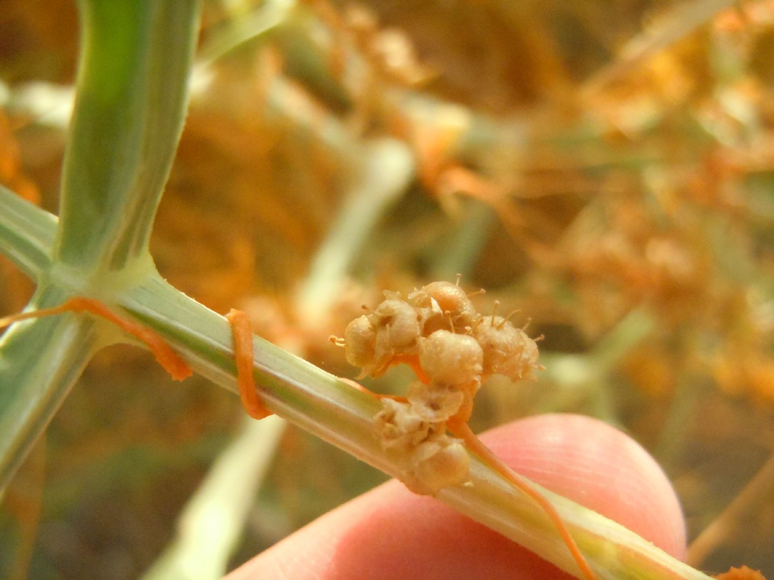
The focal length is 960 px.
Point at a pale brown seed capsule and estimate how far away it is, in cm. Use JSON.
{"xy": [506, 349], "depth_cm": 4.6}
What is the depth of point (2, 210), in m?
0.05
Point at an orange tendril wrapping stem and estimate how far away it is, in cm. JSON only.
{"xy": [245, 364], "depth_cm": 4.6}
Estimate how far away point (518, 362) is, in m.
0.05
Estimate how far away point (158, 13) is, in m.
0.04
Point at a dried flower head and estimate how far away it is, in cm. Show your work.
Position in the image: (438, 370)
Edge pixels: (422, 492), (443, 281)
Size in the image = √((443 - 422)² + (492 - 281)²) = 212 px
Physical size ≈ 1.0 cm
Depth = focal length · physical size / size in the image = 960 · 1.0 / 212 = 4.5 cm
